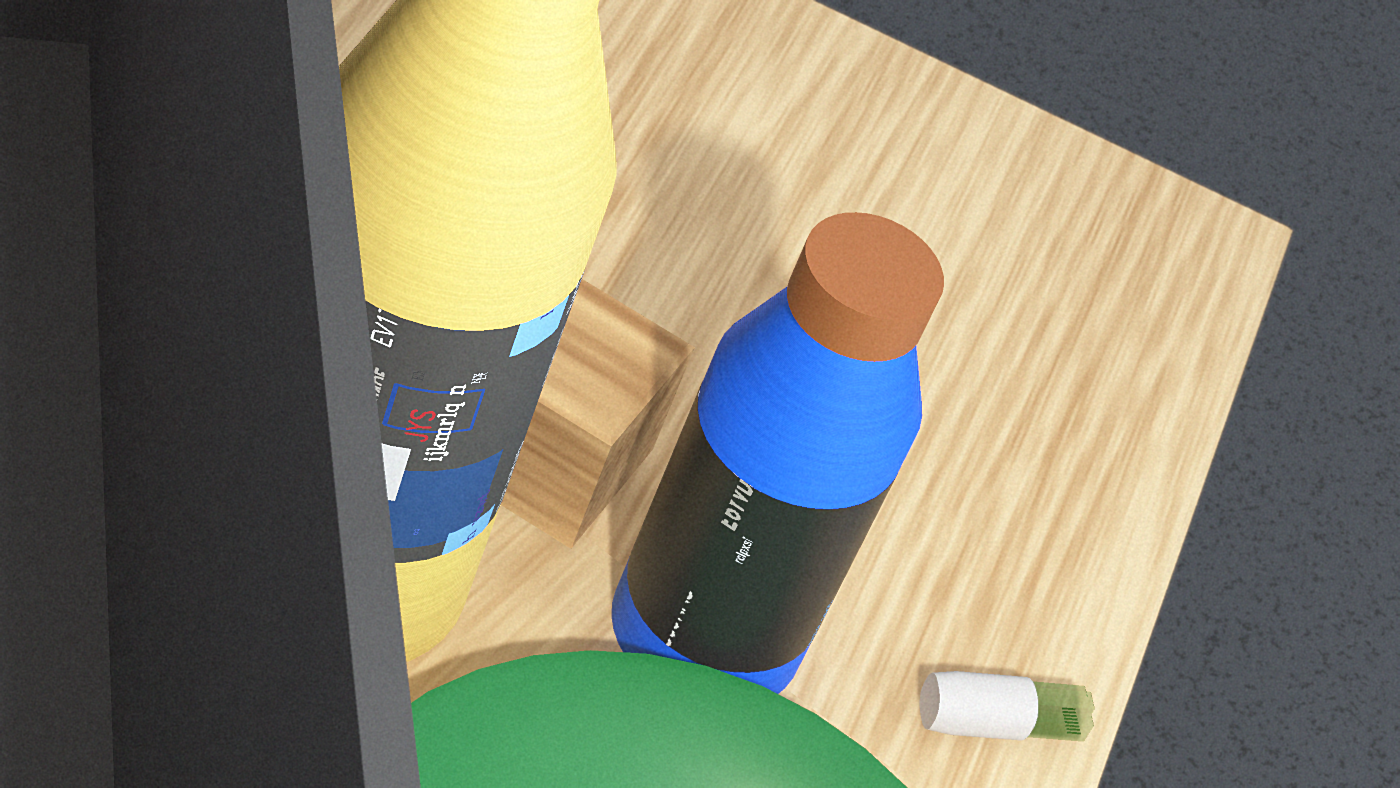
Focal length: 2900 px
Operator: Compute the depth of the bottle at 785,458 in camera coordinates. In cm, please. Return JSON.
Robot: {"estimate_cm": 60.6}
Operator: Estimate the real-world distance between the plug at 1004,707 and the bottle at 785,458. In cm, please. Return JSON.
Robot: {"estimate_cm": 10.7}
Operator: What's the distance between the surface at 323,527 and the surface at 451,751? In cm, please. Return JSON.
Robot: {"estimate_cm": 22.9}
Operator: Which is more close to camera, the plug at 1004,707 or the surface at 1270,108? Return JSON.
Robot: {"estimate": "plug at 1004,707"}
